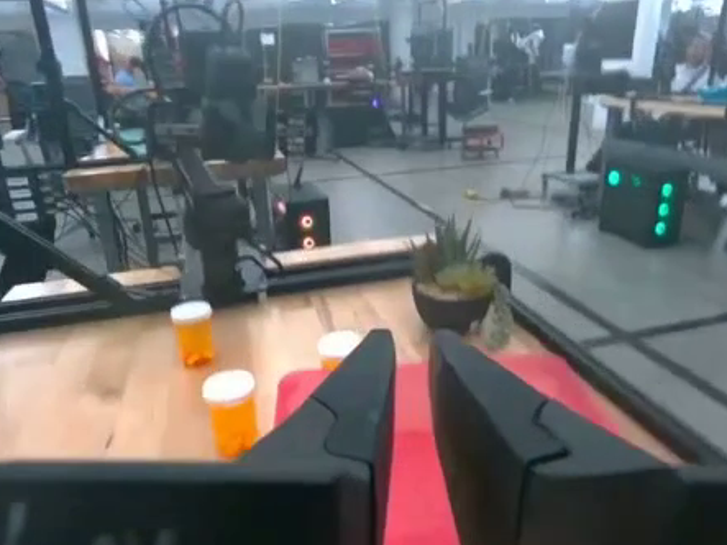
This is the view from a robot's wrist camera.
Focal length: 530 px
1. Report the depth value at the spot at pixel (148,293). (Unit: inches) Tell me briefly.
The depth of the spot at pixel (148,293) is 29.2 in.
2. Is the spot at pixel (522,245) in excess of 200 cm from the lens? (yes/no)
yes
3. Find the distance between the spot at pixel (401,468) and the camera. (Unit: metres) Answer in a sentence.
Along the camera's viewing axis, the spot at pixel (401,468) is 0.448 m out.
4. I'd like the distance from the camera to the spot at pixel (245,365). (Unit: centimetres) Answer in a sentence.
From where the picture was taken, the spot at pixel (245,365) is about 60.8 cm away.
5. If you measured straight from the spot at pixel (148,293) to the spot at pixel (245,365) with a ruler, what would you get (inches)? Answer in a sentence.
The vector from the spot at pixel (148,293) to the spot at pixel (245,365) has a length of 9.0 in.
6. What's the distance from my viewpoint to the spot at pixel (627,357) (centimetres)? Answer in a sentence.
The estimated depth of the spot at pixel (627,357) from the camera is 223.4 cm.
